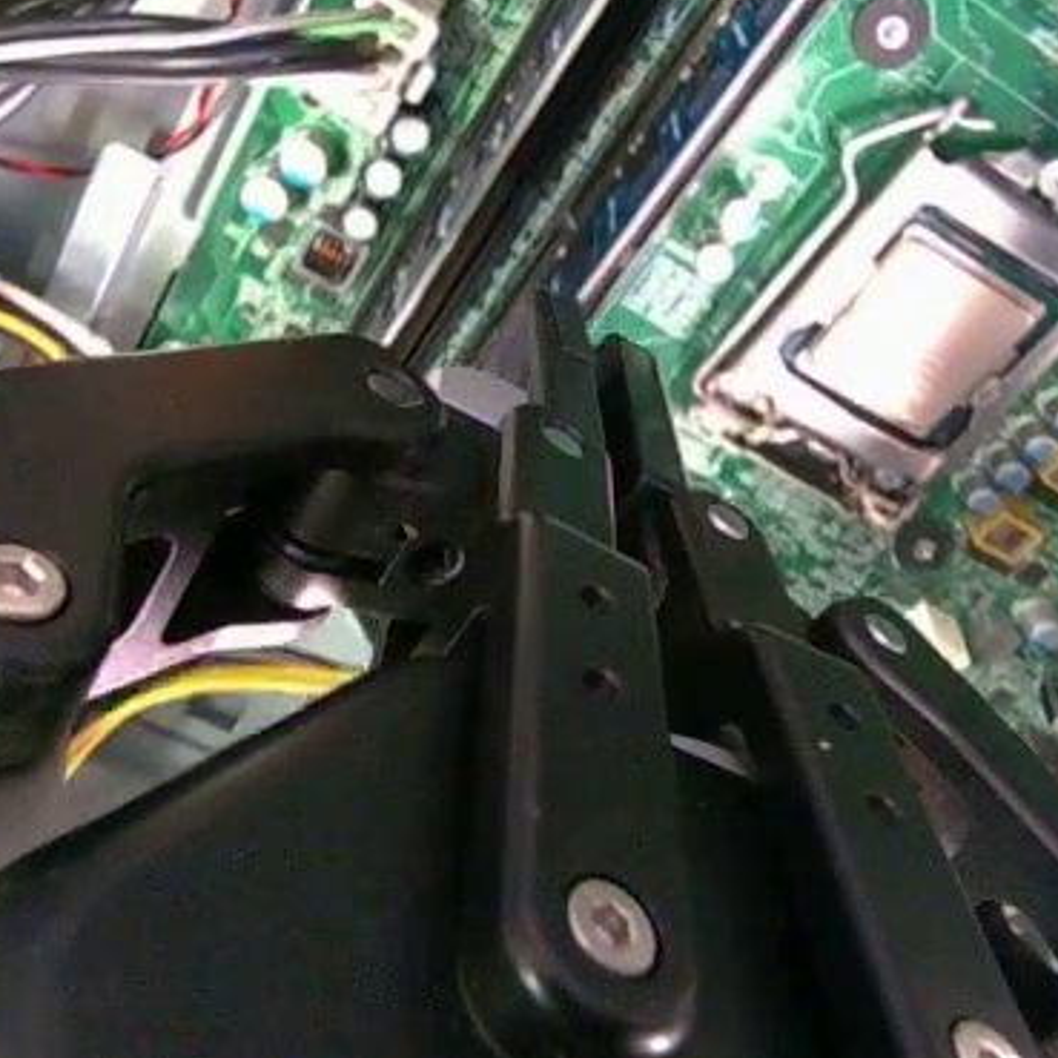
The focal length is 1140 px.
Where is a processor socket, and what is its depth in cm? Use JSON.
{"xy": [933, 299], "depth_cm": 19.6}
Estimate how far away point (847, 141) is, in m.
0.187
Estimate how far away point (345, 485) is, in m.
0.110
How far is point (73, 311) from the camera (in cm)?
22.2
